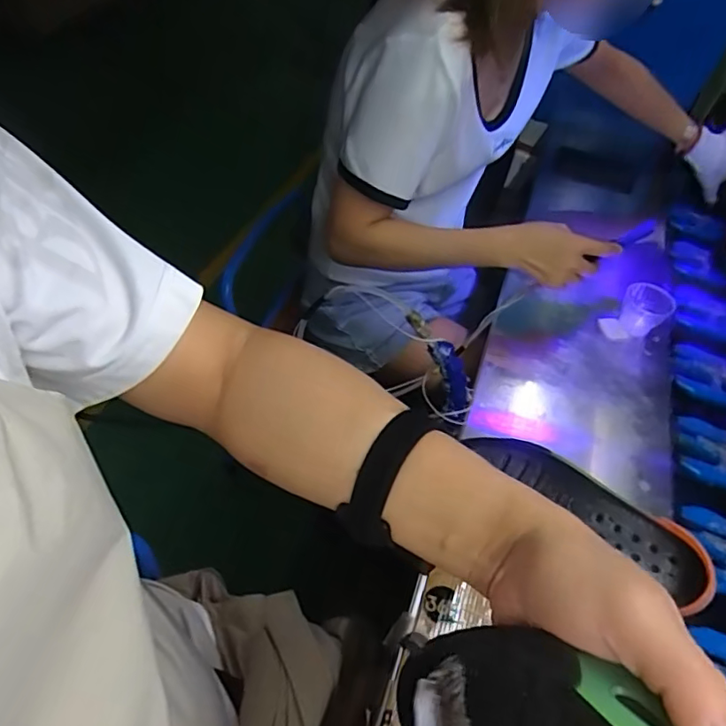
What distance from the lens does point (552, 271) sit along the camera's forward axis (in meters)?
0.685

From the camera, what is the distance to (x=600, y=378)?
0.670 m

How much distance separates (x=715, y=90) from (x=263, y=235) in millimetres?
1374

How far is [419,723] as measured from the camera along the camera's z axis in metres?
0.247

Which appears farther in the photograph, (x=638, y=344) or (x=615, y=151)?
(x=615, y=151)

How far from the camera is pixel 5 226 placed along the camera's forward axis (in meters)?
0.245

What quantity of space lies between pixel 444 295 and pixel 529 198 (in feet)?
1.376

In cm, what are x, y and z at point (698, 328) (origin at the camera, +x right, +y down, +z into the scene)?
(48.3, -5.0, 79.0)

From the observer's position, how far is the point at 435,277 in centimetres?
88.4

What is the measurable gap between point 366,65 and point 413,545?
1.712 feet

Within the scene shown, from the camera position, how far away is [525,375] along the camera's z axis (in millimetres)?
693

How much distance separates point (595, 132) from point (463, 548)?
3.046 ft

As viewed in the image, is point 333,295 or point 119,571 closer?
point 119,571

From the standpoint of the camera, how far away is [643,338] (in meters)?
0.726

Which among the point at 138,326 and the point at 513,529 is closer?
the point at 513,529

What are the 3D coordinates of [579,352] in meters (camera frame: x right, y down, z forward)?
(0.276, -0.013, 0.701)

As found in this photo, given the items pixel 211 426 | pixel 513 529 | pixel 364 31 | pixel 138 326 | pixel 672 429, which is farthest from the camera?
pixel 672 429

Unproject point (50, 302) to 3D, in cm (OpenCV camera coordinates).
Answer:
(-14.7, -2.8, 26.2)

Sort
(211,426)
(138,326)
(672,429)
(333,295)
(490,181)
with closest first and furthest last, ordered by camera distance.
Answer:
(138,326)
(211,426)
(672,429)
(333,295)
(490,181)

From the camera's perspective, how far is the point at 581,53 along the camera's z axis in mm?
748

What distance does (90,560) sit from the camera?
25.1 cm

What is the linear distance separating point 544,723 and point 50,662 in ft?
0.679

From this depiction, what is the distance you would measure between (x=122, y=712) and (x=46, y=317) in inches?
7.32
